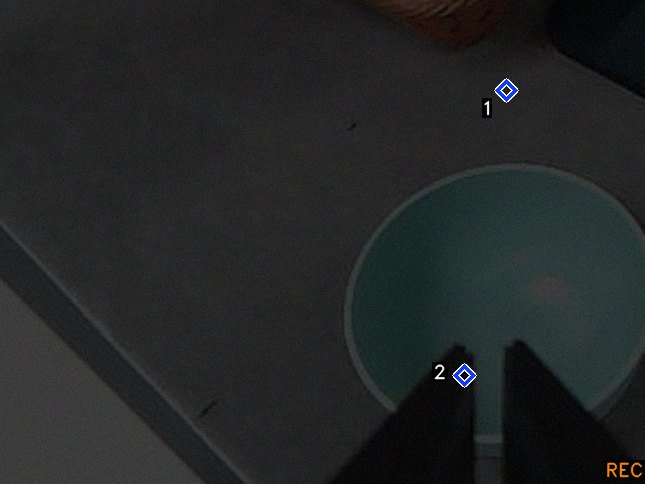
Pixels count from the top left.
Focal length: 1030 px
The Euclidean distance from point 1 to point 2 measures 41 centimeters.
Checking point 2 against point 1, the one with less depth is point 2.
